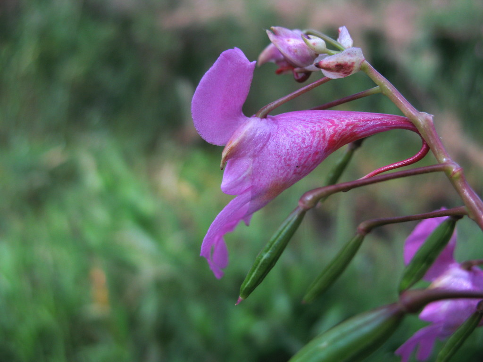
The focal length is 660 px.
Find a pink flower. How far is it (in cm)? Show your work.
Pixel: (265, 144)
Edges: (201, 247), (398, 116)
Apparent span = sqrt((398 - 201)^2 + (247 - 116)^2) = 237 px
Physical span ≈ 3.0 cm
Distance = focal length * physical span / apparent span = 660 * 3.0 / 237 = 8.4 cm
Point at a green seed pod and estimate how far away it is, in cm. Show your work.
Pixel: (270, 253)
Edges: (237, 303), (301, 209)
Apparent span = sqrt((301 - 237)^2 + (303 - 209)^2) = 114 px
Physical span ≈ 1.5 cm
Distance = focal length * physical span / apparent span = 660 * 1.5 / 114 = 8.7 cm
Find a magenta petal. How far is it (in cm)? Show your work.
Pixel: (222, 97)
Edges: (206, 141), (237, 48)
Apparent span = sqrt((237 - 206)^2 + (141 - 48)^2) = 98 px
Physical span ≈ 1.2 cm
Distance = focal length * physical span / apparent span = 660 * 1.2 / 98 = 8.1 cm
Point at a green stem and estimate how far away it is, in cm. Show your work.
Pixel: (345, 186)
Edges: (298, 201), (449, 165)
Apparent span = sqrt((449 - 298)^2 + (201 - 165)^2) = 155 px
Physical span ≈ 1.9 cm
Distance = focal length * physical span / apparent span = 660 * 1.9 / 155 = 8.1 cm
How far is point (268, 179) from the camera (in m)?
0.085
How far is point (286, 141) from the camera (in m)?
0.084
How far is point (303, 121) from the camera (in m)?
0.084
